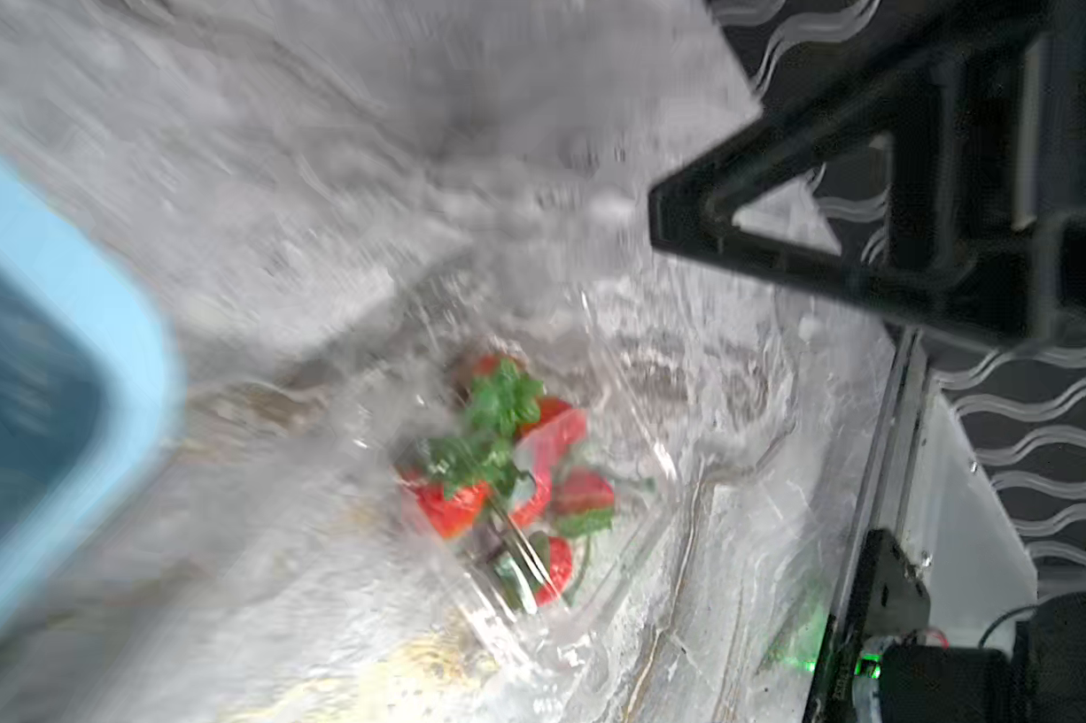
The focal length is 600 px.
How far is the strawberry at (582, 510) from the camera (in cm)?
23.6
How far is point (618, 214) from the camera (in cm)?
29.3
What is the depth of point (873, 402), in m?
0.435
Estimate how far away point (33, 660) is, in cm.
13.3
